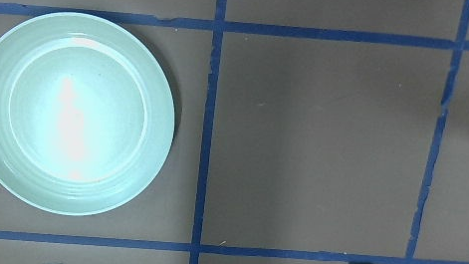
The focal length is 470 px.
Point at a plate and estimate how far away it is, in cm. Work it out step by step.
Position in the image: (71, 107)
Edges: (47, 15), (96, 212)
Size in pixels = √((96 − 47)² + (212 − 15)²) = 203 px
Physical size ≈ 19.7 cm
Distance from the camera = focal length × physical size / size in pixels = 470 × 19.7 / 203 = 45.6 cm
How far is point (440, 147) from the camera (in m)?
0.49
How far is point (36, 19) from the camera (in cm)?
42.6
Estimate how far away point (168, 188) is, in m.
0.50
